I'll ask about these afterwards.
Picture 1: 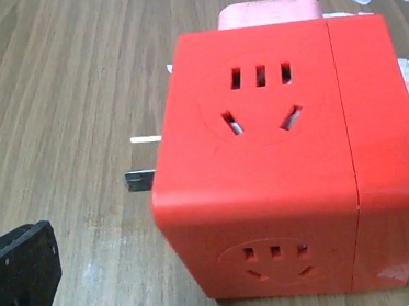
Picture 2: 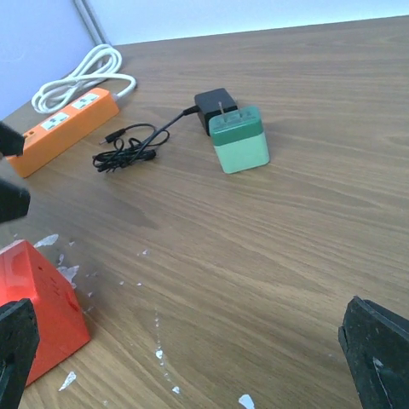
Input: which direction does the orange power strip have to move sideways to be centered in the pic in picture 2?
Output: right
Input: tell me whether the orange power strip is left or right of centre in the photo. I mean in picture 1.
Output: right
